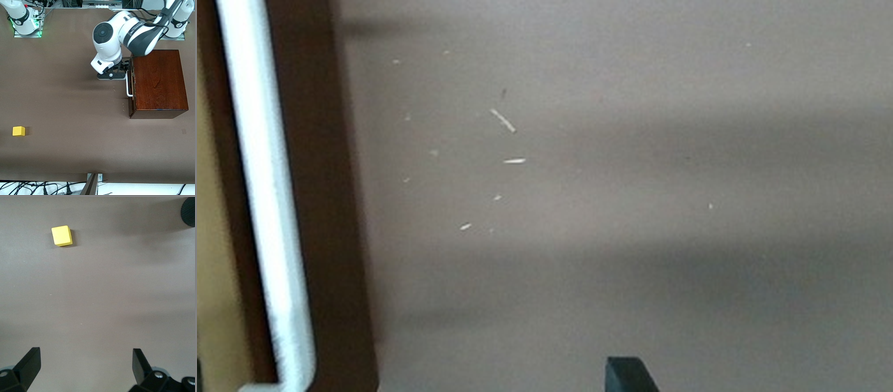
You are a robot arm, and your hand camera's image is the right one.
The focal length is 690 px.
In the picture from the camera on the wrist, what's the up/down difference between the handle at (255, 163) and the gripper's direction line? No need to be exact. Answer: Up 4 centimeters.
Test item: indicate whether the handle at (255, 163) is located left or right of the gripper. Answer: Left.
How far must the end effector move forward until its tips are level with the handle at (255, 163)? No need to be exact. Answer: Around 6 centimeters.
